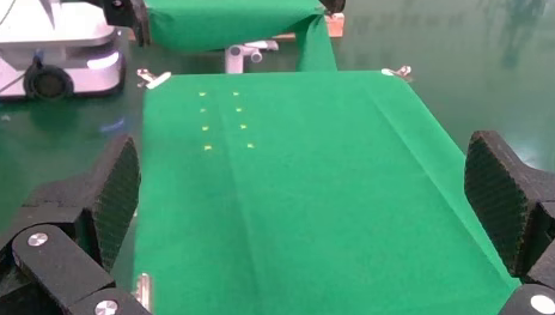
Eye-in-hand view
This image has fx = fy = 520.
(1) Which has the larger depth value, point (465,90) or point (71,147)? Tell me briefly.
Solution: Point (465,90) sits farther back.
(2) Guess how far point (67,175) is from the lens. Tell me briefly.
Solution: It's 1.70 m away.
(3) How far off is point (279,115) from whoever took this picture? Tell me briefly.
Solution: Its depth is about 1.01 m.
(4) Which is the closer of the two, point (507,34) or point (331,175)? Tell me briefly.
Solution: Point (331,175).
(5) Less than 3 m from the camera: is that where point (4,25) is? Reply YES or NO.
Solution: YES
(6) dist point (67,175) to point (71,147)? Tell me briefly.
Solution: Approximately 0.15 m.
